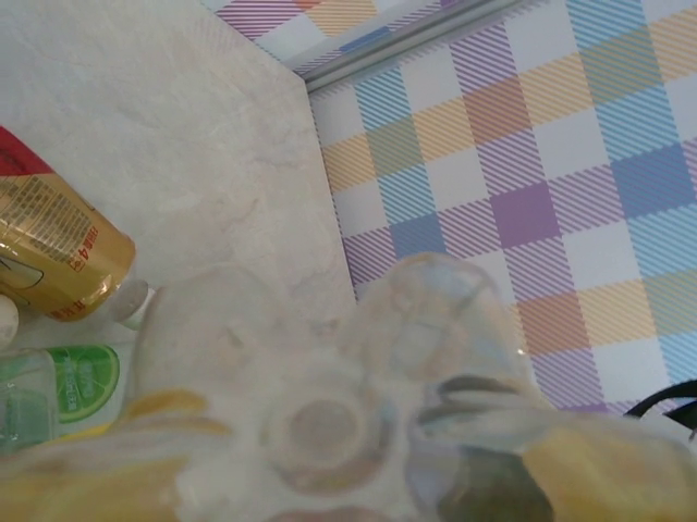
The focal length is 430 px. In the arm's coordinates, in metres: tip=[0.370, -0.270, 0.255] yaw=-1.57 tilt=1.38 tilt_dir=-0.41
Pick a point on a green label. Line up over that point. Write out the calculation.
Green label: at (85, 369)
Going straight down, the gripper lands: left of the image
Error right in the image ≈ 0.043 m
Error up in the image ≈ 0.064 m
Image right, in the arm's axes = (cos(yaw), sin(yaw)) = (cos(-1.57), sin(-1.57)) = (0.001, -1.000)
Image up, in the arm's axes = (-sin(yaw), cos(yaw)) = (1.000, 0.001)
Move = error right · image right + error up · image up = 0.043 · (0.001, -1.000) + 0.064 · (1.000, 0.001) = (0.064, -0.043) m
Goal = tip + move = (0.370, -0.270) + (0.064, -0.043) = (0.434, -0.313) m
Distance to move = √(0.064² + (-0.043)²) = 0.077 m
Lined up before the move (within 0.02 m)? 0.077 ≥ 0.02, so no
